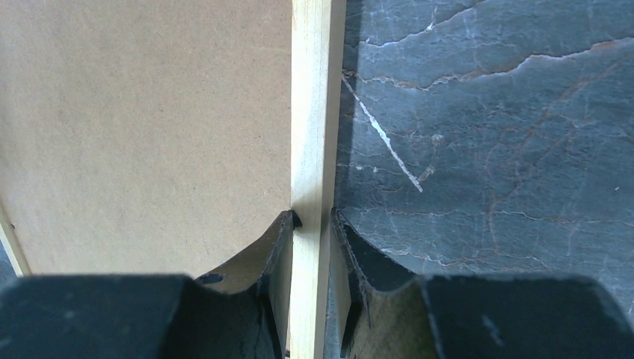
### distance from camera to pixel (409, 197)?
13.8 cm

### distance from camera to pixel (562, 103)?
10.4 cm

### distance from camera to pixel (324, 96)?
12.9 cm

### distance from camera to pixel (285, 171)?
15.6 cm

### distance from camera to pixel (56, 57)?
19.8 cm

### distance from camera to pixel (486, 108)?
11.3 cm

